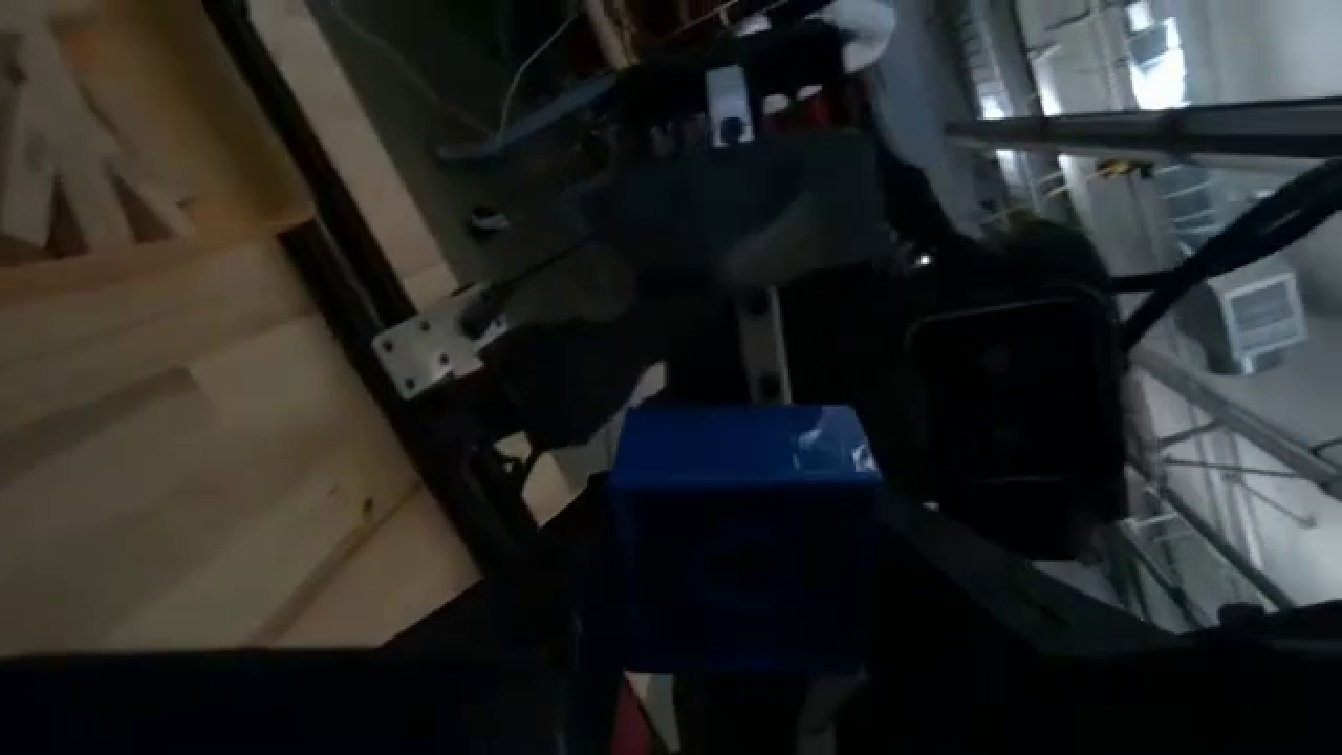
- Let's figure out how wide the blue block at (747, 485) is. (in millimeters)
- It measures about 32mm.
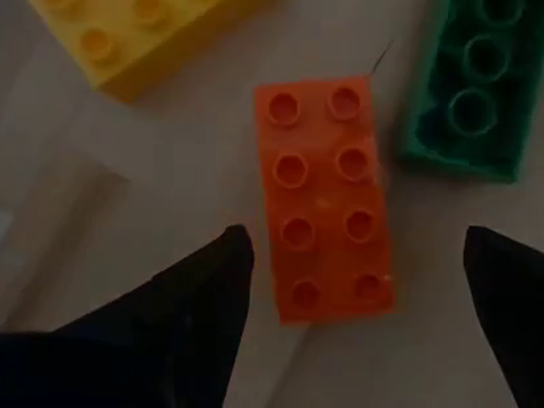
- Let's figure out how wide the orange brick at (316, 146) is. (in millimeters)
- It measures about 30mm.
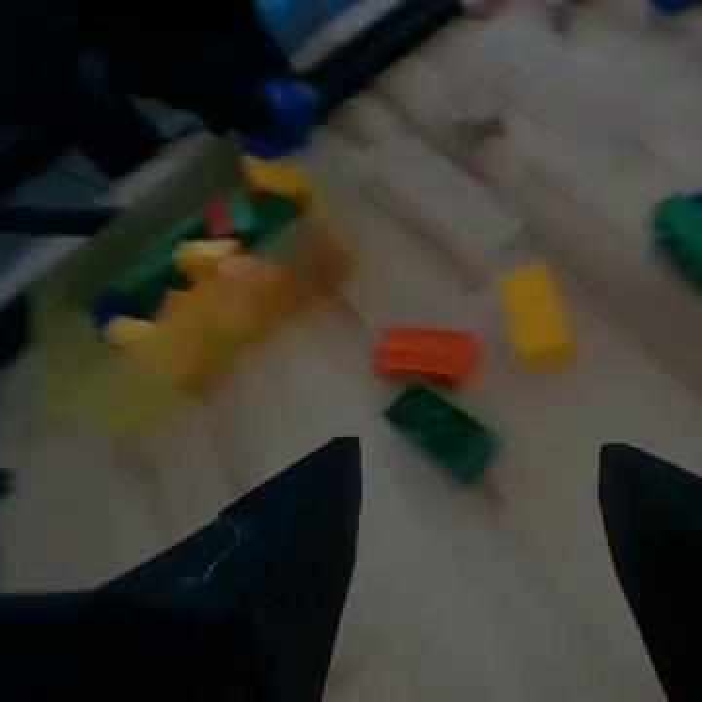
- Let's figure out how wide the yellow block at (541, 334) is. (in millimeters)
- It measures about 34mm.
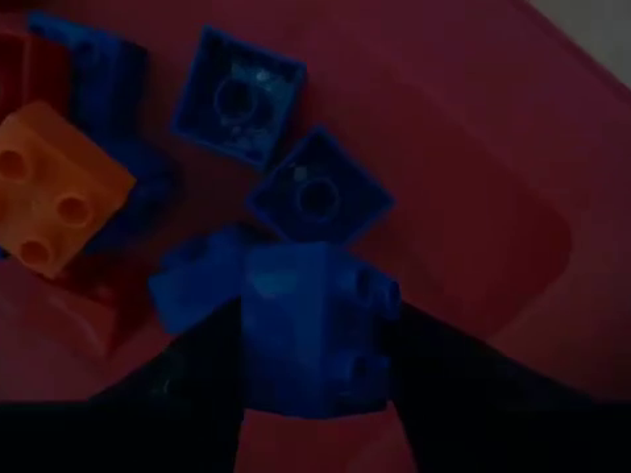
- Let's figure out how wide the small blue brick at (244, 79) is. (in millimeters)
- It measures about 32mm.
